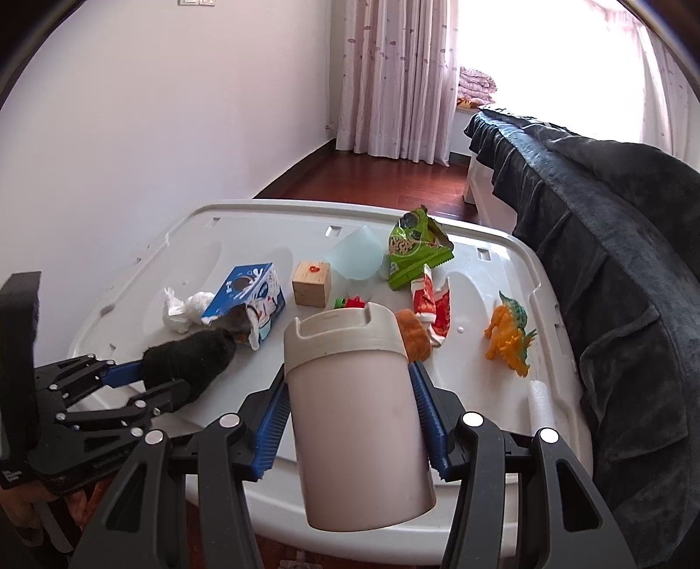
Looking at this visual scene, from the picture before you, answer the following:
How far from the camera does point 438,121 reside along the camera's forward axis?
142.8 cm

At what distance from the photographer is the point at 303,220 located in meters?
0.408

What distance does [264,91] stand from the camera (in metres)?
0.842

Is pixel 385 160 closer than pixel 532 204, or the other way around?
pixel 532 204

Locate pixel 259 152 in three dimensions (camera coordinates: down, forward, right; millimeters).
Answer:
(-659, 994, -410)

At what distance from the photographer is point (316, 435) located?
7.6 cm

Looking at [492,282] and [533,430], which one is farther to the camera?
[492,282]

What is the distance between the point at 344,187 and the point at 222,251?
1.152 metres

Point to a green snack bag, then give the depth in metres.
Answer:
[414, 249], 0.303 metres

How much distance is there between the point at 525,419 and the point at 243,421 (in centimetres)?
23.9

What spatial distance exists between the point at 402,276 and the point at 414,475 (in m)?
0.256

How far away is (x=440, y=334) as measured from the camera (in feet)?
0.804

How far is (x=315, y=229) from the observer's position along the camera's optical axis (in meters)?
0.390

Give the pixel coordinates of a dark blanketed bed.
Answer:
(613, 228)

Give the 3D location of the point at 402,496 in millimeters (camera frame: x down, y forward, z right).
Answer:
(55, 62, 14)

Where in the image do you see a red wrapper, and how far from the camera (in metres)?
[431,306], 0.251 metres

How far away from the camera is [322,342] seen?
0.281ft

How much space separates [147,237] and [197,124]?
39.1 cm

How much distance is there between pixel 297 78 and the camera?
1.026 m

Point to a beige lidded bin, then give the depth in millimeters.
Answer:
(354,407), 76 millimeters

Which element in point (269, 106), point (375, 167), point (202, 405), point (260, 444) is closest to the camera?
point (260, 444)
